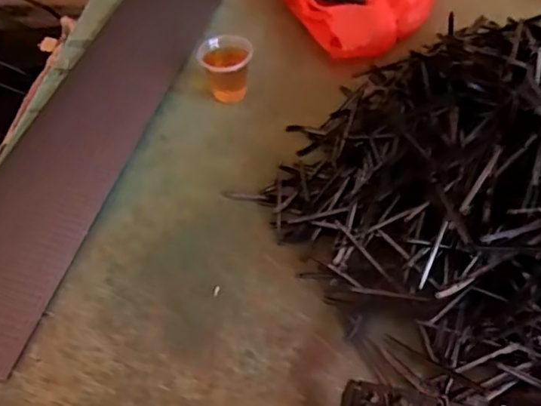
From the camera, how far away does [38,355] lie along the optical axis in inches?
19.61

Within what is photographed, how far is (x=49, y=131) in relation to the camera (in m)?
0.650

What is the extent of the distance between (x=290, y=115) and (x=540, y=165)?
331 millimetres

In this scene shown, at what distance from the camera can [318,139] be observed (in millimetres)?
635

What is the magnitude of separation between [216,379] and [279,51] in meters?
0.438

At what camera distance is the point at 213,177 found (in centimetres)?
62.4

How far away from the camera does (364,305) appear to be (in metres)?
0.501

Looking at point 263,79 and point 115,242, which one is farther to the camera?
point 263,79

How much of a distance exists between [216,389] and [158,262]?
0.483 ft

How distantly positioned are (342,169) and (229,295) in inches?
6.87

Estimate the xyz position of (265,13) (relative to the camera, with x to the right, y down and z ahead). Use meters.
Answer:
(-0.007, -0.267, 0.789)

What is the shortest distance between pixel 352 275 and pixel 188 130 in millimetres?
274

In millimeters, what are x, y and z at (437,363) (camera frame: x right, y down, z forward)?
(137, 132, 469)

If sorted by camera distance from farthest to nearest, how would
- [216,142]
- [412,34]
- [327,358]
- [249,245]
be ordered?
[412,34] > [216,142] > [249,245] > [327,358]

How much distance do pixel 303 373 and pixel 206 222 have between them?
0.622 ft

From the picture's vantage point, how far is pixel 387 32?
691 millimetres

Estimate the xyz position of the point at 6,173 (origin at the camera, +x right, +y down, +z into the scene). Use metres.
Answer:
(-0.294, -0.032, 0.612)

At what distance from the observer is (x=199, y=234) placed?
577 millimetres

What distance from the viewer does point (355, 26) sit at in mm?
690

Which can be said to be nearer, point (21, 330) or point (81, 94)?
point (21, 330)

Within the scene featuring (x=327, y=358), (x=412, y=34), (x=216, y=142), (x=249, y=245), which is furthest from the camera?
(x=412, y=34)

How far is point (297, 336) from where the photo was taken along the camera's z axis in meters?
0.499

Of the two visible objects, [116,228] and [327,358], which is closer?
[327,358]
